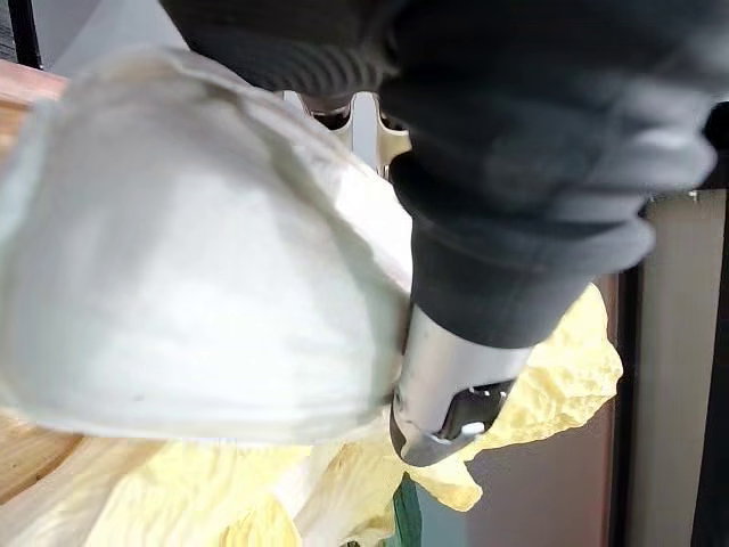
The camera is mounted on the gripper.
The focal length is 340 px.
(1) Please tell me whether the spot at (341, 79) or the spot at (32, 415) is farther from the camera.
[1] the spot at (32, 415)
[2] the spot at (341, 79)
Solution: 1
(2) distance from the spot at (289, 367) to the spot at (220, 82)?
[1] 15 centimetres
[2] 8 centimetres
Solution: 2
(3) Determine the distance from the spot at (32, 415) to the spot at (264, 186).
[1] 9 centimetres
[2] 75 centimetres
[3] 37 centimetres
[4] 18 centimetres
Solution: 1
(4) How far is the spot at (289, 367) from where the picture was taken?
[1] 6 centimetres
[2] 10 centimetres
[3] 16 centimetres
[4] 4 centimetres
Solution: 2
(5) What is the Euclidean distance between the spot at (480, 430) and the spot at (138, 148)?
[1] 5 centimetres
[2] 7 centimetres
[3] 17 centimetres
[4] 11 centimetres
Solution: 4
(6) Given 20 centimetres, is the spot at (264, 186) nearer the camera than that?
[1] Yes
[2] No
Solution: 1
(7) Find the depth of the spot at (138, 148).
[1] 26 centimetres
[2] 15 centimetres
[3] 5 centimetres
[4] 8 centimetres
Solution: 4
